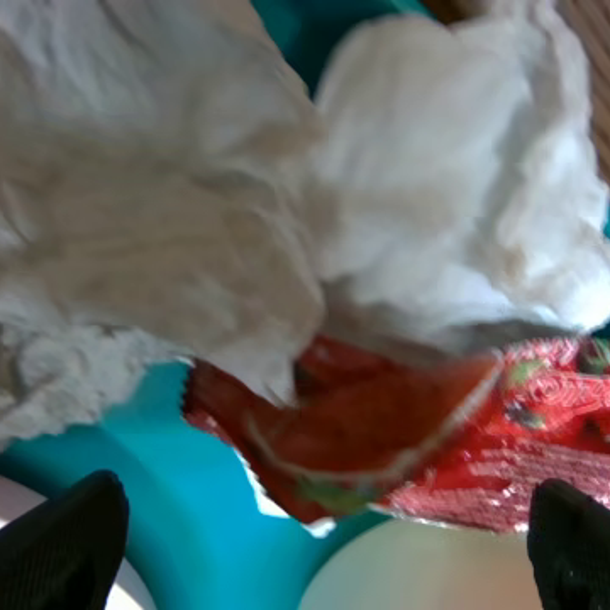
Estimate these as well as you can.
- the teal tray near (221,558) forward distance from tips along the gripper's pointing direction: 4.8 centimetres.
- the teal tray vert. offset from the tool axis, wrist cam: 7.4 centimetres down.
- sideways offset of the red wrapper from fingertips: 1.9 centimetres to the right.
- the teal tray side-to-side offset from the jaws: 3.3 centimetres to the left.
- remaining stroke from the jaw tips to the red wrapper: 1.8 centimetres.
